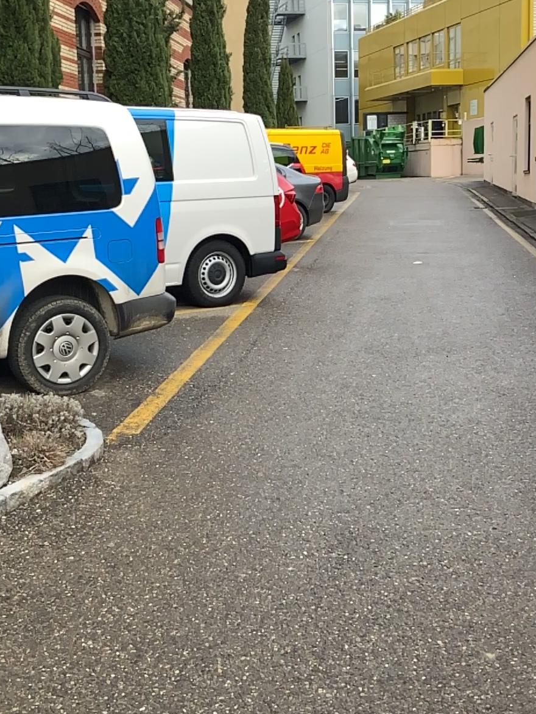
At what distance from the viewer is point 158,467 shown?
4.66 meters

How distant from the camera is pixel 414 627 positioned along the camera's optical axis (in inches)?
125

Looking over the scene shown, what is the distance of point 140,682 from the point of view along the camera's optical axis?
2.86m

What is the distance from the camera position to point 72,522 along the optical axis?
13.2ft

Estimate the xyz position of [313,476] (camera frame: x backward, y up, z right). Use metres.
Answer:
(-4.52, -0.55, 0.21)

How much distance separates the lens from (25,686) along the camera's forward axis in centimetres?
284

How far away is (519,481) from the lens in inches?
174

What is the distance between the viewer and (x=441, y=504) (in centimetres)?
417

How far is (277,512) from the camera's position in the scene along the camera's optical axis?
4116mm

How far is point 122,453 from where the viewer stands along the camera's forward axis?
485 centimetres

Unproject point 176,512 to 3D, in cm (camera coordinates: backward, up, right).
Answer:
(-413, -66, -38)
